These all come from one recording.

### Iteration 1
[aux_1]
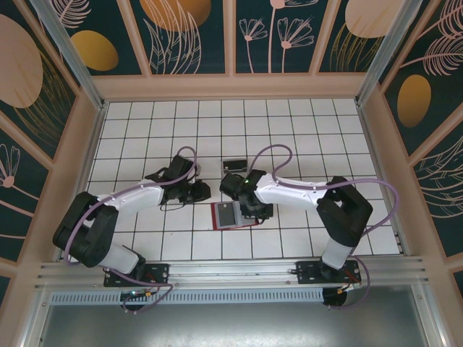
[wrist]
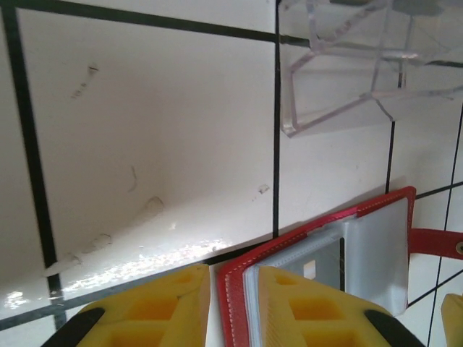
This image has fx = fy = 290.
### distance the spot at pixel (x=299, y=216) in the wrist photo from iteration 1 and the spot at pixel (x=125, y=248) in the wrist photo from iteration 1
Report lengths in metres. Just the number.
0.09

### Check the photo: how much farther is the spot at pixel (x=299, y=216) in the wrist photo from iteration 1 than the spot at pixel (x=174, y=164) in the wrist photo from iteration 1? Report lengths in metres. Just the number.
0.04


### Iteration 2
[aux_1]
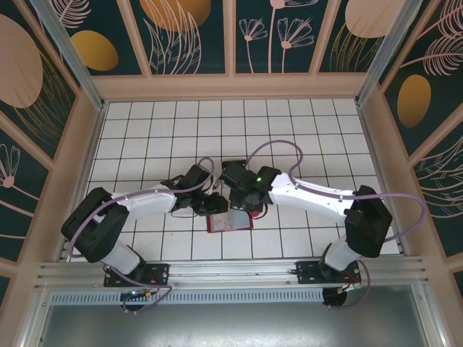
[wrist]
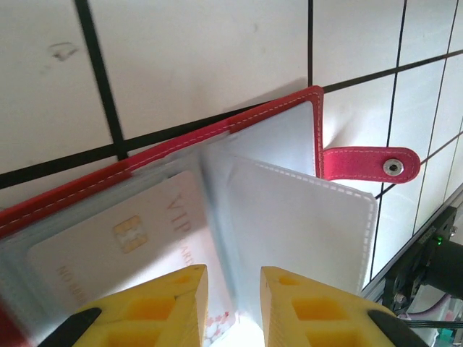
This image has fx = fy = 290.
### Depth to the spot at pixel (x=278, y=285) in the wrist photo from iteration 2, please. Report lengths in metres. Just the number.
0.08

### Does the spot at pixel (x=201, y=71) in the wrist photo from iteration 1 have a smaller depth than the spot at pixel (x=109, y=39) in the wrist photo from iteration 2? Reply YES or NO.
NO


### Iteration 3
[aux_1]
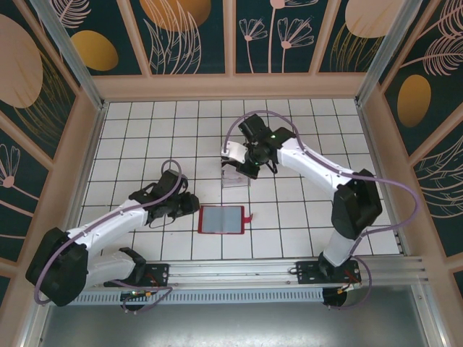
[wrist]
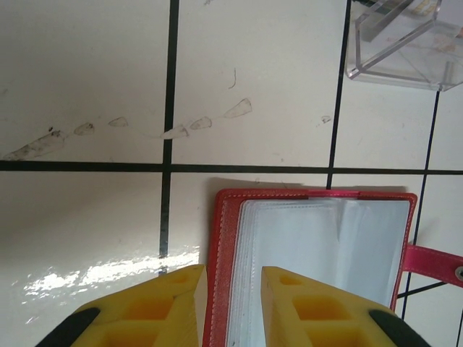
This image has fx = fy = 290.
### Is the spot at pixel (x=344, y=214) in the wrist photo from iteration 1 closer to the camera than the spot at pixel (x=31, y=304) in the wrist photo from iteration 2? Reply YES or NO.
NO

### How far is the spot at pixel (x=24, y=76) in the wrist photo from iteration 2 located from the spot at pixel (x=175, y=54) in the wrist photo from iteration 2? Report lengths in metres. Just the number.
0.04

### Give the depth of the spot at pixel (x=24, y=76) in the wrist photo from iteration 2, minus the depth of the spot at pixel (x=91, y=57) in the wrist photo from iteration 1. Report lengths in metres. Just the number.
-0.02

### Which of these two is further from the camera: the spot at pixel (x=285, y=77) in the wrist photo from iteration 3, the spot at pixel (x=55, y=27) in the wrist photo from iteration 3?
spot at pixel (x=285, y=77) in the wrist photo from iteration 3

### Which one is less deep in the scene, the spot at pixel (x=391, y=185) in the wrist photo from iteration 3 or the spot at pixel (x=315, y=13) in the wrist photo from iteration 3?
spot at pixel (x=315, y=13) in the wrist photo from iteration 3

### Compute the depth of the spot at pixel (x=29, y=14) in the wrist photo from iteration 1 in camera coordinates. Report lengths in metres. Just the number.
0.08

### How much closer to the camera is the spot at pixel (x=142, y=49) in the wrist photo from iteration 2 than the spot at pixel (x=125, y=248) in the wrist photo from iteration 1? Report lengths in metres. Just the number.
0.02

